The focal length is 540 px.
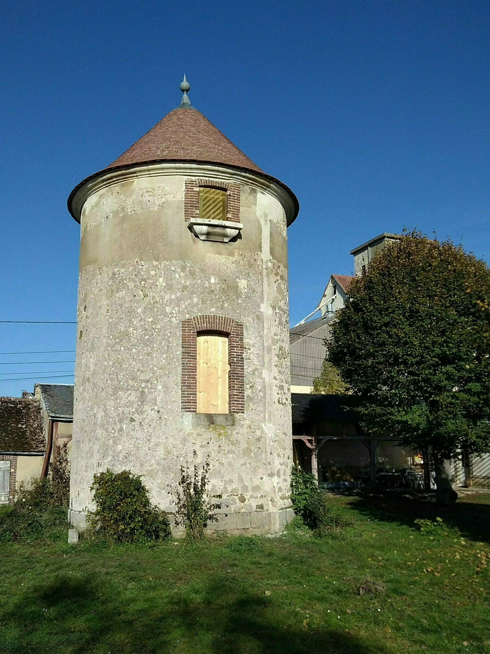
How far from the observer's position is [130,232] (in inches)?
489

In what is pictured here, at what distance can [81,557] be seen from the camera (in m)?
9.81

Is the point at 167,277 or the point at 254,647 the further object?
the point at 167,277

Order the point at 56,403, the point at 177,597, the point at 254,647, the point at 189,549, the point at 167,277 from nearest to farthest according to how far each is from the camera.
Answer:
1. the point at 254,647
2. the point at 177,597
3. the point at 189,549
4. the point at 167,277
5. the point at 56,403

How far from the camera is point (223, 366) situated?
39.9 feet

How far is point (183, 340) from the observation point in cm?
1181

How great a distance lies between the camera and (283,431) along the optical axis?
12812 mm

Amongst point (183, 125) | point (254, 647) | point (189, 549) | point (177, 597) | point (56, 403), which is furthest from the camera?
point (56, 403)

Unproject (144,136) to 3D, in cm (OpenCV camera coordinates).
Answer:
(-265, -496, 1424)

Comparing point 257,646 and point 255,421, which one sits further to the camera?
point 255,421

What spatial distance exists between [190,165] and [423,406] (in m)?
10.2

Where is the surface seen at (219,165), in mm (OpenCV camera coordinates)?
(-611, -3777, 12820)

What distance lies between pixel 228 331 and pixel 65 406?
15.9 metres

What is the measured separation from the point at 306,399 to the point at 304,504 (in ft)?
49.6

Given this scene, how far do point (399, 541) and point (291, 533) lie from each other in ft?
8.19

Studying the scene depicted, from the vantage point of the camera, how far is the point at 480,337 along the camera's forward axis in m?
13.8

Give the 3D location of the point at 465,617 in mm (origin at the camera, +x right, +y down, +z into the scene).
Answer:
(2983, 3916, 7174)

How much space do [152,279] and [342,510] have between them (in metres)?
10.7

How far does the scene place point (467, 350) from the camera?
665 inches

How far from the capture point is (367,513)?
683 inches

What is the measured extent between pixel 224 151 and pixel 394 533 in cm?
1042

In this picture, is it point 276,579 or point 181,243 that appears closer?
point 276,579

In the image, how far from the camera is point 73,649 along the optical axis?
573 centimetres
